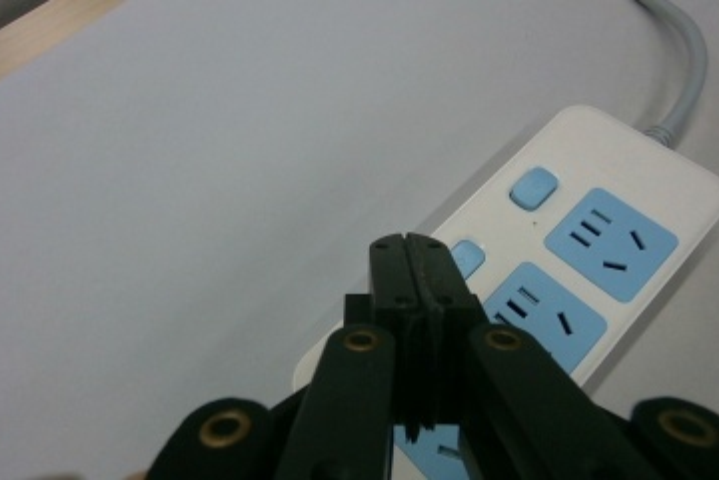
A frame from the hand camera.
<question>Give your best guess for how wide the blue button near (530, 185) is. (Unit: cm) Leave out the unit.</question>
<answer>1.2</answer>
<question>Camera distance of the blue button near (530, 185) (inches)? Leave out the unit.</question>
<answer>6.7</answer>
